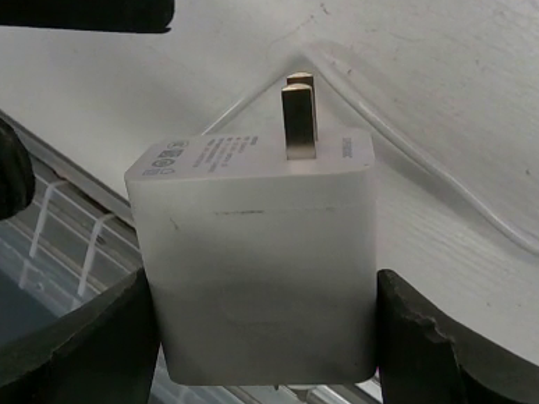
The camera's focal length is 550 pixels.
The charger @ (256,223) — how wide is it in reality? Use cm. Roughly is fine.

5

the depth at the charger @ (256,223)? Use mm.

115

